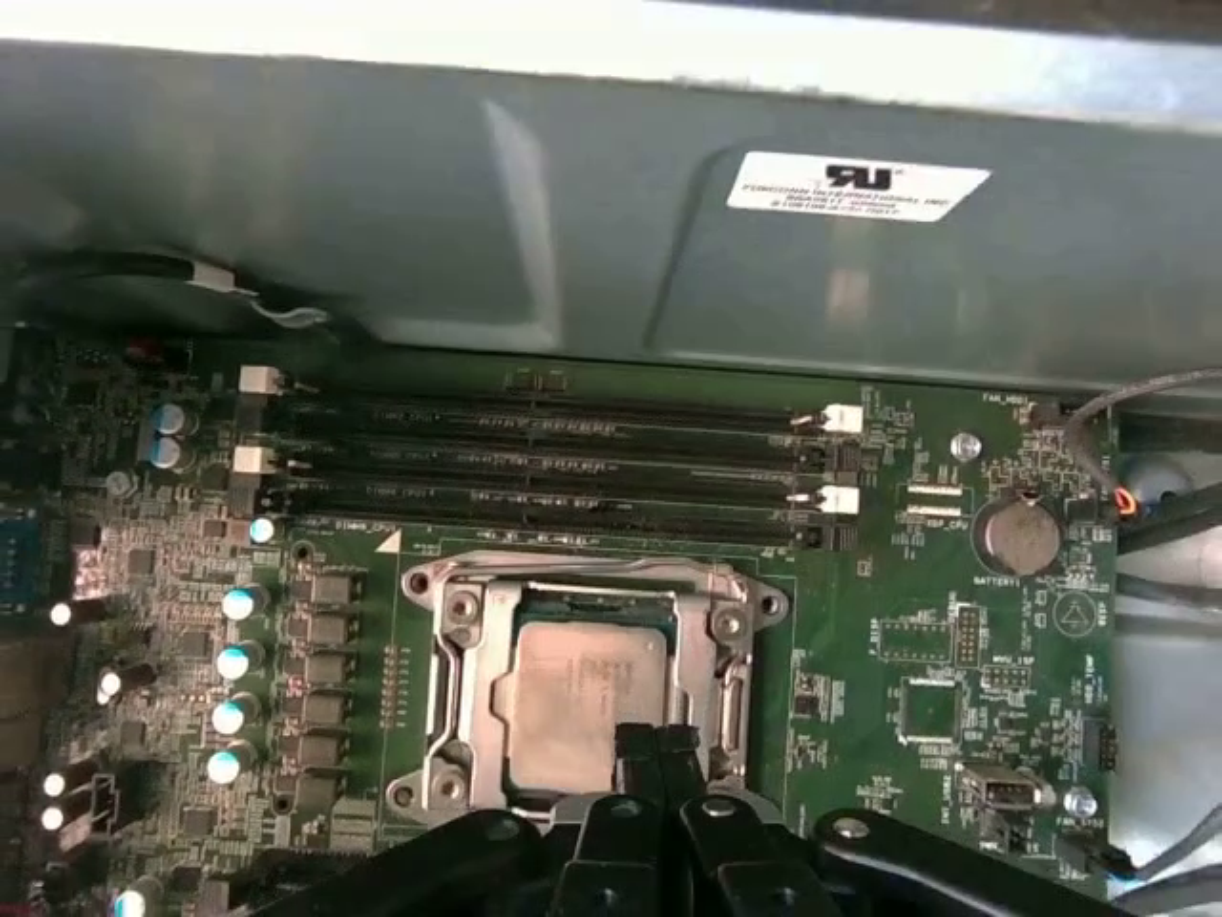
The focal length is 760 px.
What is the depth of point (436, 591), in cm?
19.9
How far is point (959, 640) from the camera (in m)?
0.205
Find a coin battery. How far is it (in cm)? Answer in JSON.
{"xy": [1016, 533], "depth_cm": 20.1}
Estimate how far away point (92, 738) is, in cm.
19.7
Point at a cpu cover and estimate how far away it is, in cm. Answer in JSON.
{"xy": [474, 673], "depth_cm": 19.5}
